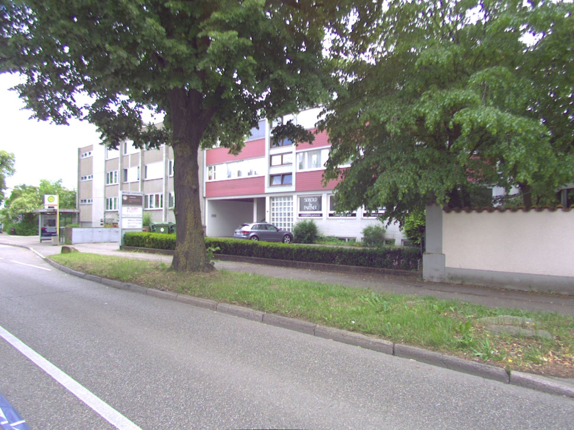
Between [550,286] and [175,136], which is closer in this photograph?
[550,286]

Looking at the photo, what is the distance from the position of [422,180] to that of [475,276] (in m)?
2.63

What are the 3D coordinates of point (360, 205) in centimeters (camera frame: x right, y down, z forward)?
(220, -28, 1091)

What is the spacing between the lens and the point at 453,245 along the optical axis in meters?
8.65

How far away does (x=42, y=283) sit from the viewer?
9203 millimetres

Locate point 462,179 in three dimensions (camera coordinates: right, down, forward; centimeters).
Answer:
(367, -72, 765)

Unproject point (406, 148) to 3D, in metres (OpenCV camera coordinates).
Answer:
(2.80, -1.53, 8.55)

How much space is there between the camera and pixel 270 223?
1133 inches

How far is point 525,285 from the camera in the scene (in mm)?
7779

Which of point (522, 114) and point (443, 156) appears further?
point (443, 156)

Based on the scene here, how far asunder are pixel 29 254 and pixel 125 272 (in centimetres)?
1343

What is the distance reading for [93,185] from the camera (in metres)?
47.2

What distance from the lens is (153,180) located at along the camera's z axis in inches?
1495

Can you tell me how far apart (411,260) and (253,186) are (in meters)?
21.2

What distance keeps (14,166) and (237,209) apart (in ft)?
150

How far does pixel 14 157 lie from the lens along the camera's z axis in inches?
2247

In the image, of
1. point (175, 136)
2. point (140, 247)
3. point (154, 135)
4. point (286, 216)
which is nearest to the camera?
point (175, 136)

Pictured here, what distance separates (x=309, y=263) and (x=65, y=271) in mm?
8077

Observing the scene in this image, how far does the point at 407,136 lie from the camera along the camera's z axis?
8.83 metres

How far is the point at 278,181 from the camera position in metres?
29.7

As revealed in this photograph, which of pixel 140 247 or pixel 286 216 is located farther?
pixel 286 216

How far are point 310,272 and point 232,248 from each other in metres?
4.14

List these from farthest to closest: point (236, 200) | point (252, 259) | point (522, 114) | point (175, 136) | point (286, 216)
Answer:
point (236, 200) > point (286, 216) > point (252, 259) > point (175, 136) > point (522, 114)
